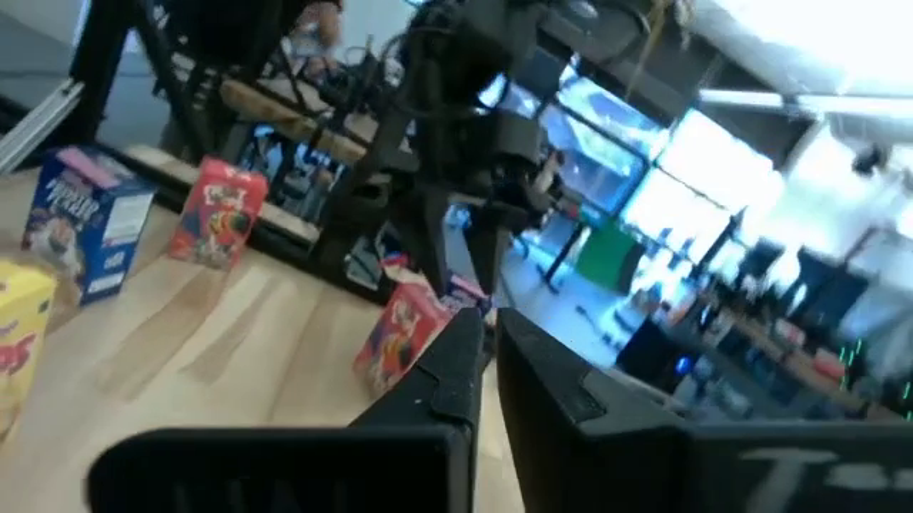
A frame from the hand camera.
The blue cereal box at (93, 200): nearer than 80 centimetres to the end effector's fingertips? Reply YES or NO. YES.
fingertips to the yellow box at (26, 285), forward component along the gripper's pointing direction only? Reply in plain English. Ignoring sideways offset, the yellow box at (26, 285) is ahead of the fingertips along the approach axis by 0.128 metres.
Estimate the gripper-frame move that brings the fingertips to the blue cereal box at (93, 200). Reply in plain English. In the gripper's own frame, the offset from the fingertips to the blue cereal box at (93, 200) is 0.312 metres to the left, 0.037 metres down and 0.276 metres forward.
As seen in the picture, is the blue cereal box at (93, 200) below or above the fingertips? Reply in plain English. In the picture, the blue cereal box at (93, 200) is above the fingertips.
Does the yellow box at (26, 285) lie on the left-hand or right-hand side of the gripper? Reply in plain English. To bring the tool in line with the yellow box at (26, 285), nudge it left.
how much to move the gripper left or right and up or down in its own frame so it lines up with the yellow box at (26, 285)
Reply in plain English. The in-plane displacement from the gripper axis to the yellow box at (26, 285) amounts to 0.241 metres to the left and 0.047 metres down.
